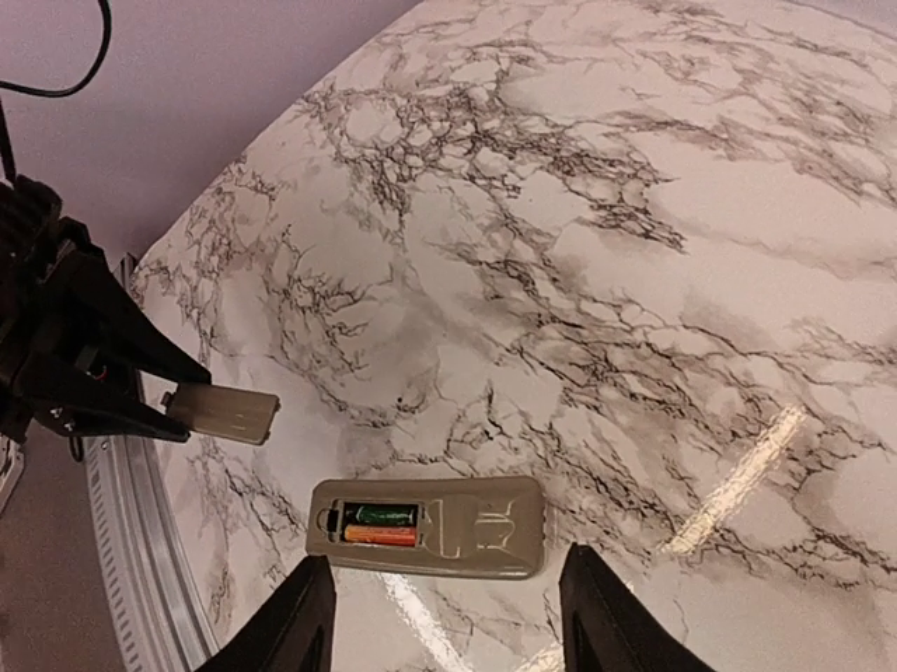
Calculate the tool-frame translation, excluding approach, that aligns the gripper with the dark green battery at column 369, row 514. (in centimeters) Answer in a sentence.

Aligning the claw with the dark green battery at column 369, row 514 in the end effector's frame takes 3.7 centimeters to the left and 9.8 centimeters down.

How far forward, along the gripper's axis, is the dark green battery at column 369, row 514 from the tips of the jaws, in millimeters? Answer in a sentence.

In the gripper's forward direction, the gap from the tips to the dark green battery at column 369, row 514 measures 105 millimeters.

